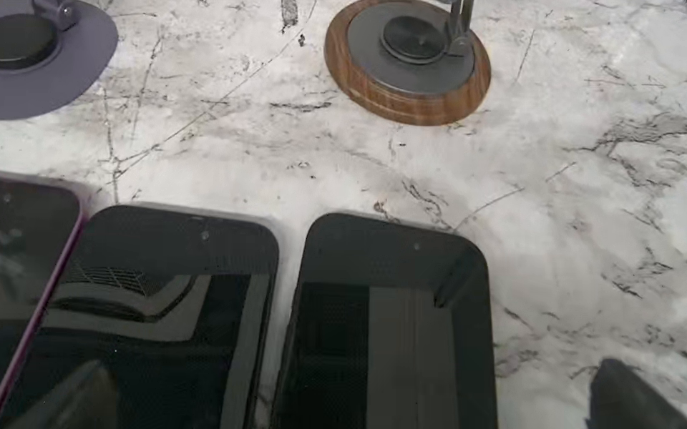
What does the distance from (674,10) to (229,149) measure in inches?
13.01

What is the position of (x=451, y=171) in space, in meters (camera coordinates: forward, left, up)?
(0.225, -0.051, 0.020)

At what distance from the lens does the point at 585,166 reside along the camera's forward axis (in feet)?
0.782

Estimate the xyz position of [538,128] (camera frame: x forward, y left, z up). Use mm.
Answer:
(247, -102, 43)

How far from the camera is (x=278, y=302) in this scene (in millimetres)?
181

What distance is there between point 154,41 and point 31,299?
13.3cm

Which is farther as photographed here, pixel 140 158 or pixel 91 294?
pixel 140 158

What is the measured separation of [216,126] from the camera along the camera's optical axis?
0.717 ft

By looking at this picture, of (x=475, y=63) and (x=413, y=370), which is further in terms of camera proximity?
(x=475, y=63)

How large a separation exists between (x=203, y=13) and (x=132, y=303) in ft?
0.515

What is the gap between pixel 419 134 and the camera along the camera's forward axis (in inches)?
9.18

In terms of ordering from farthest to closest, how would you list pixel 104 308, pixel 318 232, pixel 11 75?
pixel 11 75
pixel 318 232
pixel 104 308

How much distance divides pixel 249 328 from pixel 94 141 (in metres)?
0.106

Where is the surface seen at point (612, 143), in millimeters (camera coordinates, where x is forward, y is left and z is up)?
(249, -142, 36)

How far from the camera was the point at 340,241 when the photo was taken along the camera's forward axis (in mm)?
188

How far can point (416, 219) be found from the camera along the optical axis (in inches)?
8.25

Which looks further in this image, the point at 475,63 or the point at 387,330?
the point at 475,63

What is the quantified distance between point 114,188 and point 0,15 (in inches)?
4.78

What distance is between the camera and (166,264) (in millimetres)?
174

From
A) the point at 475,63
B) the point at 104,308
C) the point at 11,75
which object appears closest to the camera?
the point at 104,308

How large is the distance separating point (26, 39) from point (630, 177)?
299mm

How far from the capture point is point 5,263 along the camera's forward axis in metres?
0.166

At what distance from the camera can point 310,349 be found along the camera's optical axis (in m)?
0.168
